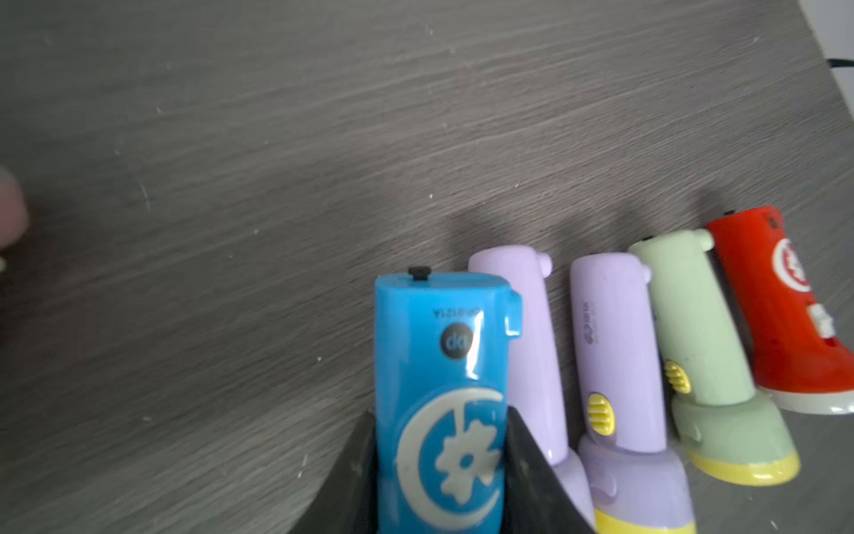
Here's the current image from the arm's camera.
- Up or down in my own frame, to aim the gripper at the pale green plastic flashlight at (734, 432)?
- Shift down.
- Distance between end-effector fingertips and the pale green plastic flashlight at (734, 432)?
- The gap is 163 millimeters.
